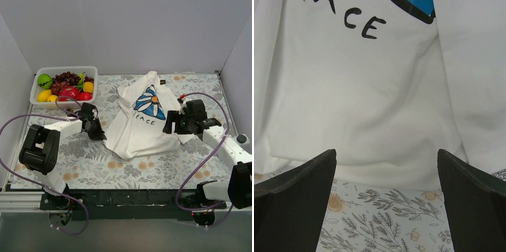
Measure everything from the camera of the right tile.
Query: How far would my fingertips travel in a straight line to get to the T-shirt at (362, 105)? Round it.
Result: 11 centimeters
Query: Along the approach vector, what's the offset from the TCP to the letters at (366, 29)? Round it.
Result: 15 centimeters
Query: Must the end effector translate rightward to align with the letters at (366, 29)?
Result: no
